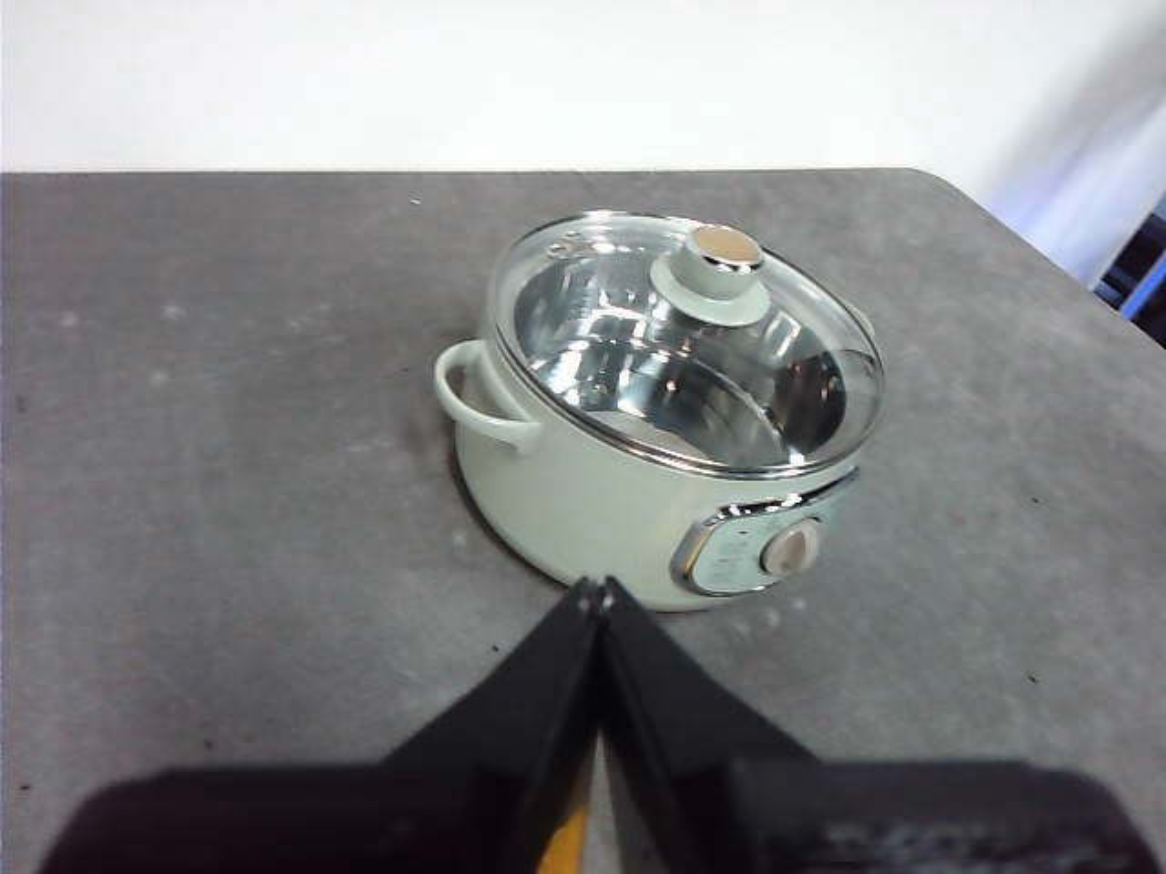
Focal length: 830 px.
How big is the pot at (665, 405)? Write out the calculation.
Physical size ≈ 21.7 cm
Edge pixels: (488, 303), (829, 520)
Size in the image = √((829 - 488)² + (520 - 303)²) = 404 px
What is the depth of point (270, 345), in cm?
58.4
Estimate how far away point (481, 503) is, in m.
0.485
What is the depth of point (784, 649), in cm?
50.2
